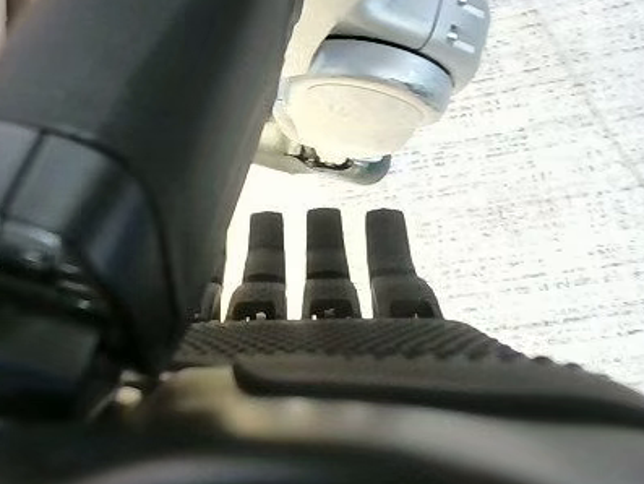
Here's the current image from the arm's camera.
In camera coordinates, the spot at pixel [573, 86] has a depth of 58.7 centimetres.
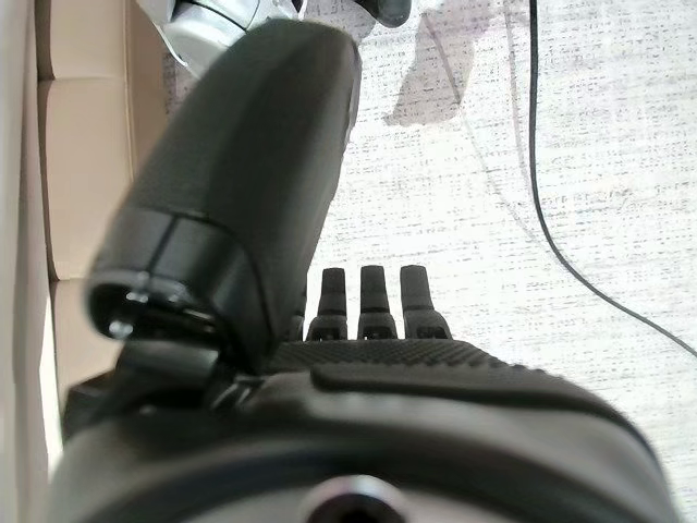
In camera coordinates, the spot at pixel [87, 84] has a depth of 41.4 centimetres.
